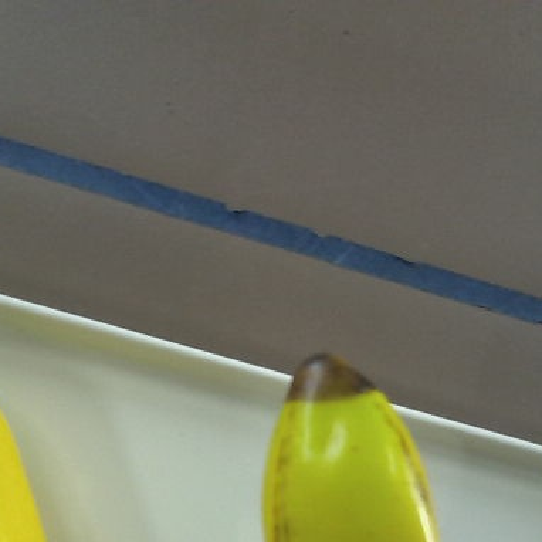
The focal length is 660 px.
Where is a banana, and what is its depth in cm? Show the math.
Location: (349, 521)
Opposite edges: (265, 528), (433, 513)
Apparent size = sqrt((433 - 265)^2 + (528 - 513)^2) = 169 px
Physical size ≈ 3.4 cm
Distance from the camera = focal length * physical size / apparent size = 660 * 3.4 / 169 = 13.3 cm
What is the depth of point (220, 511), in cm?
21.4
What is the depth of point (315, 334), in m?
0.227
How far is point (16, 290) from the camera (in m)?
0.216
